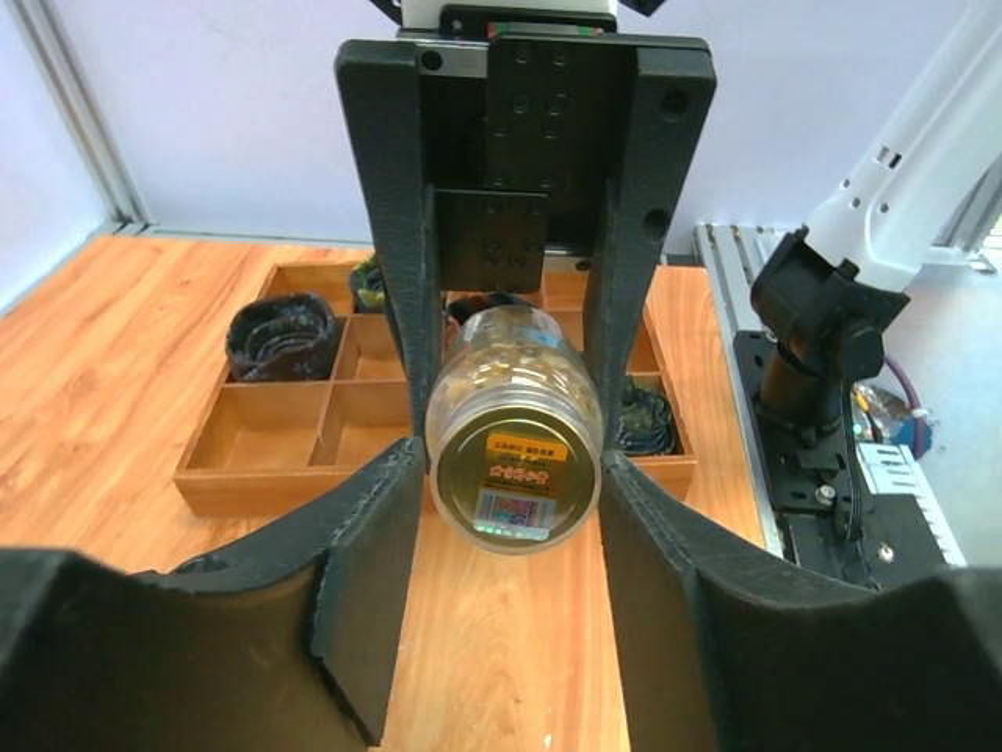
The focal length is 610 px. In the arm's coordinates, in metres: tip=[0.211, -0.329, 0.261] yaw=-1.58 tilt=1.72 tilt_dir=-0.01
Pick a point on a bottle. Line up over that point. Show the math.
Bottle: pixel (512, 426)
Going straight down, the gripper lands at: (507, 457)
Error right in the picture ≈ 0.001 m
Error up in the picture ≈ -0.005 m (measured in the arm's xy plane; from this camera angle, the point appears above the landing spot)
Picture right, in the arm's axes = (cos(yaw), sin(yaw)) = (cos(-1.58), sin(-1.58)) = (-0.009, -1.000)
Picture up, in the arm's axes = (-sin(yaw), cos(yaw)) = (1.000, -0.009)
Move = error right * picture right + error up * picture up = 0.001 * (-0.009, -1.000) + (-0.005) * (1.000, -0.009) = (-0.005, -0.001) m
Target = tip + move = (0.211, -0.329) + (-0.005, -0.001) = (0.206, -0.330) m
Distance to move = sqrt((-0.005)^2 + (-0.001)^2) = 0.005 m
Already lined up (within 0.02 m)? 0.005 < 0.02, so yes
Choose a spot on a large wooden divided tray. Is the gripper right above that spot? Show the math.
Large wooden divided tray: pixel (273, 445)
Going straight down, the gripper lands at: (507, 457)
Error right in the picture ≈ -0.200 m
Error up in the picture ≈ 0.218 m
Picture right, in the arm's axes = (cos(yaw), sin(yaw)) = (cos(-1.58), sin(-1.58)) = (-0.009, -1.000)
Picture up, in the arm's axes = (-sin(yaw), cos(yaw)) = (1.000, -0.009)
Move = error right * picture right + error up * picture up = -0.200 * (-0.009, -1.000) + 0.218 * (1.000, -0.009) = (0.220, 0.198) m
Target = tip + move = (0.211, -0.329) + (0.220, 0.198) = (0.431, -0.131) m
Distance to move = sqrt(0.220^2 + 0.198^2) = 0.296 m
Lined up (within 0.02 m)? 0.296 >= 0.02, so no
